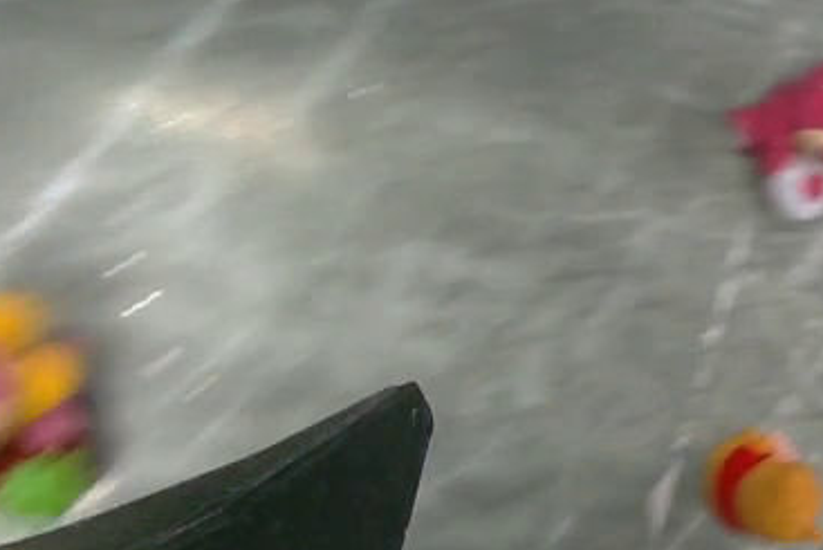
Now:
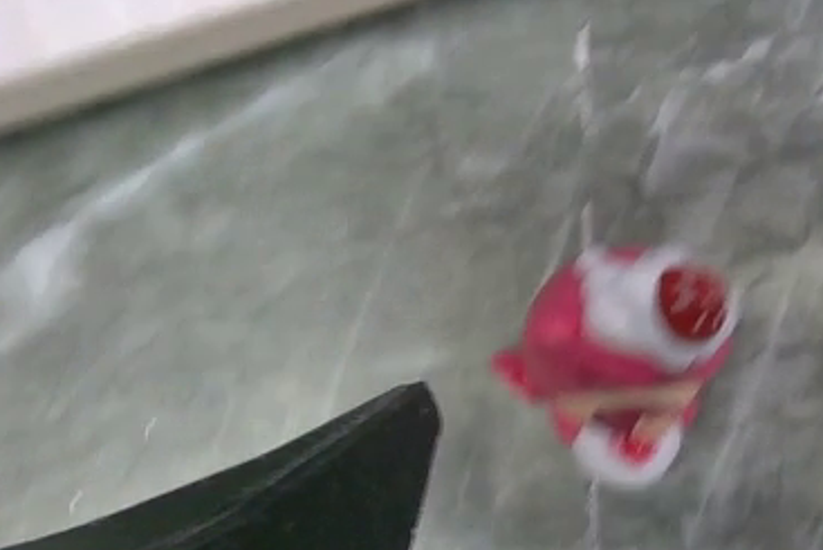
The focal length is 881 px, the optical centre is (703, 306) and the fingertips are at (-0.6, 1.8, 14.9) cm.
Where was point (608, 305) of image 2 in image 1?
out of view
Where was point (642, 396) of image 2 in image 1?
out of view
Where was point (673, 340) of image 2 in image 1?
out of view
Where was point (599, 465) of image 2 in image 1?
[786, 193]
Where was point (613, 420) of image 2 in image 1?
out of view
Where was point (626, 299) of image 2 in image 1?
out of view
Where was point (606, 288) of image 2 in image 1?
out of view
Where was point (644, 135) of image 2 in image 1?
out of view
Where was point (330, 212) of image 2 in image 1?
out of view
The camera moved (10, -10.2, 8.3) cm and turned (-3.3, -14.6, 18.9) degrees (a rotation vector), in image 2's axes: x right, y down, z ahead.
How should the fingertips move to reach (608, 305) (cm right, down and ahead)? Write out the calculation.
Same point in image 1: out of view, so can't triangulate
Estimated depth ≈ 14.4 cm
Right of the camera = (x - centre x) · depth / focal length = (608 - 703) · 14.4 / 881 = -1.6 cm
Down from the camera = (y - centre y) · depth / focal length = (305 - 306) · 14.4 / 881 = 0.0 cm
From the fingertips = (right, down, depth) - fingertips = (-1.6, 0.0, 14.4) - (-0.6, 1.8, 14.9) = (-1.0, -1.8, -0.5) cm
Between the fingers? maybe
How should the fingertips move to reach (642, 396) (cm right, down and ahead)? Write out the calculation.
Same point in image 1: out of view, so can't triangulate
Estimated depth ≈ 15.5 cm
Right of the camera = (x - centre x) · depth / focal length = (642 - 703) · 15.5 / 881 = -1.1 cm
Down from the camera = (y - centre y) · depth / focal length = (396 - 306) · 15.5 / 881 = 1.6 cm
From the fingertips = (right, down, depth) - fingertips = (-1.1, 1.6, 15.5) - (-0.6, 1.8, 14.9) = (-0.5, -0.2, 0.6) cm
Between the fingers? maybe
